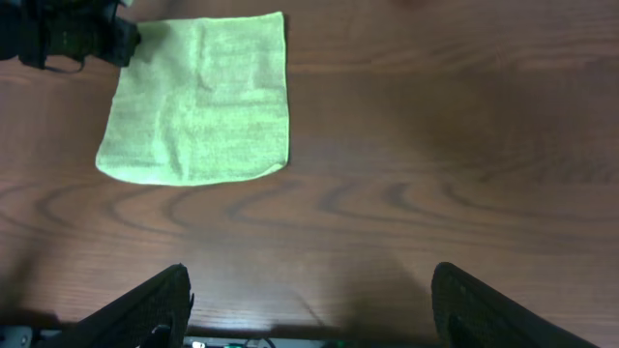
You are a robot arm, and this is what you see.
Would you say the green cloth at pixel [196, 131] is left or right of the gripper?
Left, I think.
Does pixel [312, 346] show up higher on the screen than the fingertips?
No.
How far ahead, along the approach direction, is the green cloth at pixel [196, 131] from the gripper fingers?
Around 0.403 meters forward.
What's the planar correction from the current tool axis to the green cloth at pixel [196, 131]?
Shift 0.176 meters left and 0.076 meters down.
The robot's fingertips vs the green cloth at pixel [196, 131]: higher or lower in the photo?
The robot's fingertips are lower in the photo.
